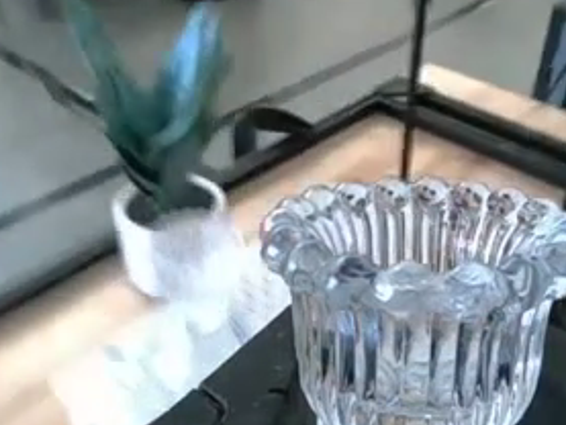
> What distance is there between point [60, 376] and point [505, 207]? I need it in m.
The real-world distance between point [60, 376] and point [505, 207] is approximately 0.523 m.
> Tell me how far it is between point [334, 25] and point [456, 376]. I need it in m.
A string stretched from point [334, 25] to point [456, 376] would measure 3.478 m.
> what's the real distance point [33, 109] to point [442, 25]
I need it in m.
The actual distance between point [33, 109] and point [442, 25] is close to 2.018 m.
